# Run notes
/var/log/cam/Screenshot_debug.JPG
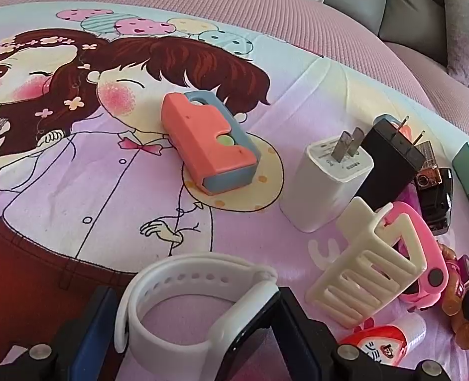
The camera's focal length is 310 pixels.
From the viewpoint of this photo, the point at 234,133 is 17.4 cm away.
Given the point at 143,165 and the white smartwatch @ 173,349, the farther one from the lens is the point at 143,165.
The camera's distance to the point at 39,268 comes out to 10.5 cm.
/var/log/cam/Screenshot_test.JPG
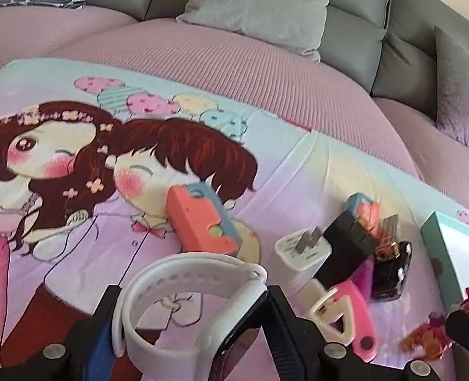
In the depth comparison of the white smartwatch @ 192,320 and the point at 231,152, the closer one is the white smartwatch @ 192,320.
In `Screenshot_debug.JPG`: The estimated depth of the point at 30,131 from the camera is 15.3 cm.
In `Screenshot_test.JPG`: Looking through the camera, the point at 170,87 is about 40.0 cm away.
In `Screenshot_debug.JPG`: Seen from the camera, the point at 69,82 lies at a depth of 18.6 cm.
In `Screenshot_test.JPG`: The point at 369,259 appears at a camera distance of 24.0 cm.
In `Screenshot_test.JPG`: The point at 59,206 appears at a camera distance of 20.4 cm.
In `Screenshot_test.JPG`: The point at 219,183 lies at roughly 27.3 cm from the camera.
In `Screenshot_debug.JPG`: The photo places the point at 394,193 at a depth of 16.7 cm.
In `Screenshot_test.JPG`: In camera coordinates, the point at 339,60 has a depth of 87.6 cm.
